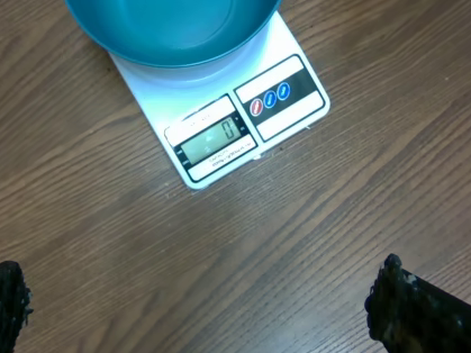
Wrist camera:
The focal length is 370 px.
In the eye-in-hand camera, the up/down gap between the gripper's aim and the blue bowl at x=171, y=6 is five centimetres up.
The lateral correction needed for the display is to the right.
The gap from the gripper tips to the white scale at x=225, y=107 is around twenty-five centimetres.
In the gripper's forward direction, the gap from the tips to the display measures twenty-three centimetres.
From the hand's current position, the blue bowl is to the left.
